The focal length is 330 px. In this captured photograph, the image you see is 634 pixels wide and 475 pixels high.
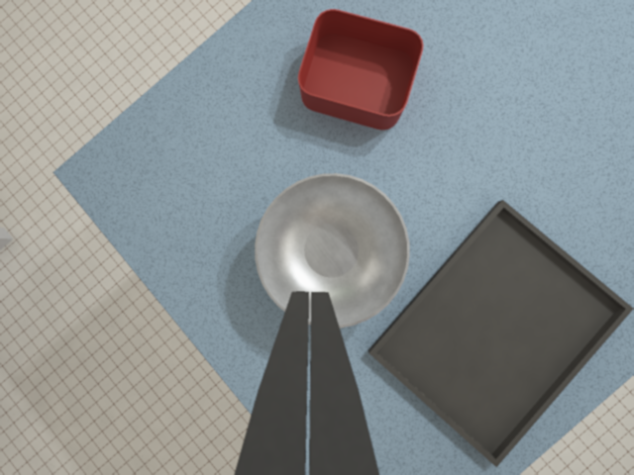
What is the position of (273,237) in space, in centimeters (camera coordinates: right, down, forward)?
(-5.9, -0.1, 45.7)

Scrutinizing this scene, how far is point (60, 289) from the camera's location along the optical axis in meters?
1.294

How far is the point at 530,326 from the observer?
1.530ft

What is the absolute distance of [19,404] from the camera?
50.33 inches

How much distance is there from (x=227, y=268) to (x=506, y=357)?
41.8 cm

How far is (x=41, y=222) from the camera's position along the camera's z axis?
51.56 inches

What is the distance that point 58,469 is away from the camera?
1.261 meters

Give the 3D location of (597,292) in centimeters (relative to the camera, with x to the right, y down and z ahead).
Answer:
(39.4, 7.7, 46.5)

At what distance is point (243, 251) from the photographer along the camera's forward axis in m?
0.490

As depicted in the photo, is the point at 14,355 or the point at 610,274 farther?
the point at 14,355

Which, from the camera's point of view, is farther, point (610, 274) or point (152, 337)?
point (152, 337)

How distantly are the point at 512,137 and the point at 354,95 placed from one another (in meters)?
0.239

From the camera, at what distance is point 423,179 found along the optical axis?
19.09 inches

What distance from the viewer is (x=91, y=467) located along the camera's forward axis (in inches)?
49.46

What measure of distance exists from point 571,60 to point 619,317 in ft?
1.218

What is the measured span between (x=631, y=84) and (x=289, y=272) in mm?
564

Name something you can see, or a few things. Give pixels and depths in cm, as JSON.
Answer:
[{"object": "bowl", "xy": [334, 245], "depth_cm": 48.1}, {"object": "bin", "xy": [359, 68], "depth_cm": 49.3}, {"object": "tray", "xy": [499, 332], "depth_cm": 46.8}]
